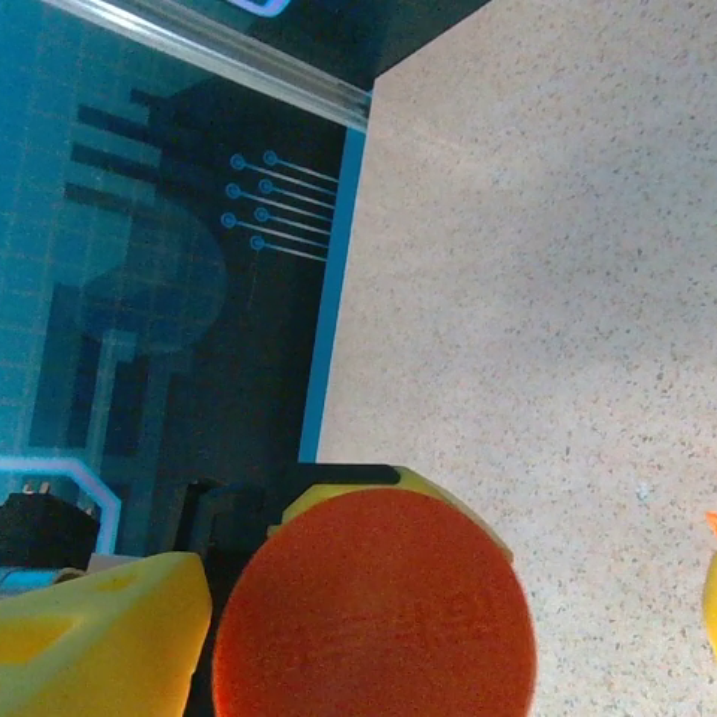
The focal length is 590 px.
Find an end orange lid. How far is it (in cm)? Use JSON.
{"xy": [378, 605], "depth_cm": 8.9}
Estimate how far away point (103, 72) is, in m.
0.633
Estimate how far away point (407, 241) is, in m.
0.619
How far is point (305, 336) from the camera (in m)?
0.787
